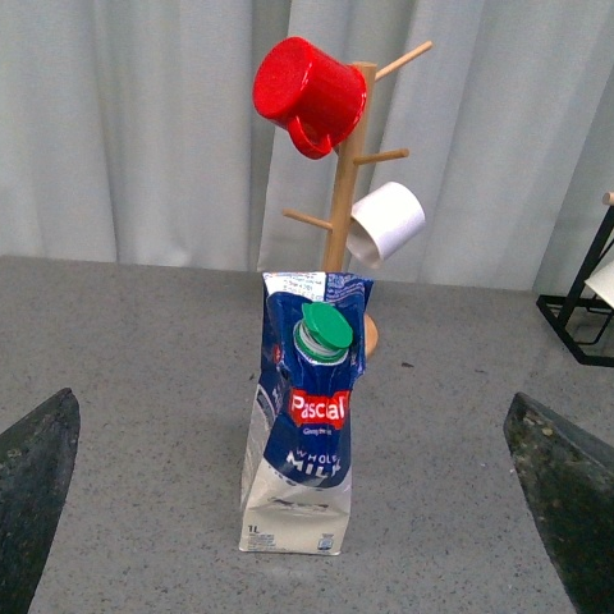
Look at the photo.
Operator: Does the end effector need a leftward or rightward shift to align with the milk located at (302, 421)?
Robot: My answer: right.
Operator: Relative to the claw's center line in the wrist camera, how far up or down is the milk located at (302, 421), in mm?
Robot: About 118 millimetres down.
Operator: How much approach distance remains between the fingertips and the milk located at (302, 421), in mm?
Robot: Close to 128 millimetres.
